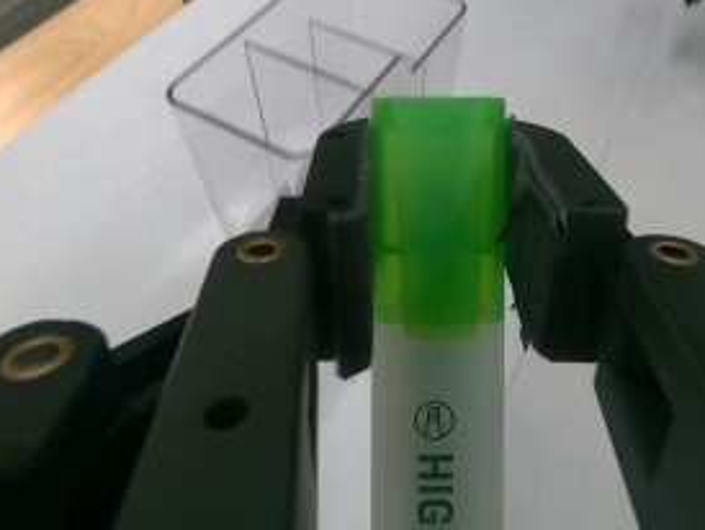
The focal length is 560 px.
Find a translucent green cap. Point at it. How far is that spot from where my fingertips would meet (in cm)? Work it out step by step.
Where the fingertips would meet: at (423, 197), depth ≈ 10.8 cm
Translucent green cap: at (438, 137), depth ≈ 10.0 cm
Ahead = object depth − fingertip depth = 10.0 − 10.8 = -0.8 cm
Right of the fingertips ≈ 0.2 cm
Down from the fingertips ≈ -1.0 cm
Straight-line distance = √(ahead² + right² + down²) = √((-0.8)² + 0.2² + (-1.0)²) = 1.3 cm
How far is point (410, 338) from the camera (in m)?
0.101
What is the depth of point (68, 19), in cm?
40.9
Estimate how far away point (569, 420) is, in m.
0.230
